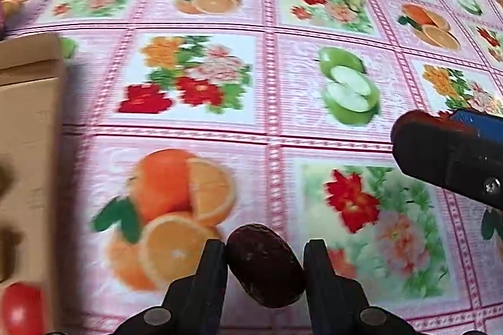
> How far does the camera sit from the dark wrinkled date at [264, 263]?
Depth: 0.111 m.
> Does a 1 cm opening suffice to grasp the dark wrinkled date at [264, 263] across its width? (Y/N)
N
